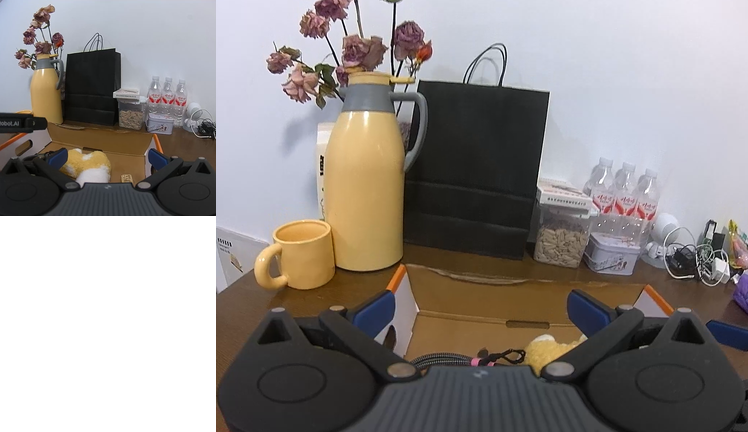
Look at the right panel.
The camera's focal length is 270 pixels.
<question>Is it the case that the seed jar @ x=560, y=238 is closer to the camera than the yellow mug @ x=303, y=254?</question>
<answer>no</answer>
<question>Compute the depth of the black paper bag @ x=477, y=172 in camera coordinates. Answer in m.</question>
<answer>It's 0.497 metres away.</answer>
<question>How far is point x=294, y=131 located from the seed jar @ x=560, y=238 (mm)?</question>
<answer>I'd say 746 millimetres.</answer>
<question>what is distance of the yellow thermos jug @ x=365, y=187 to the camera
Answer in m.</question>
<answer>Estimated at 0.369 metres.</answer>
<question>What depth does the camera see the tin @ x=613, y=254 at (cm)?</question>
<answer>Estimated at 49.3 centimetres.</answer>
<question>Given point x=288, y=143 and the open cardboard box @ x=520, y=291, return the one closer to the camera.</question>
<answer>Looks like the open cardboard box @ x=520, y=291.</answer>
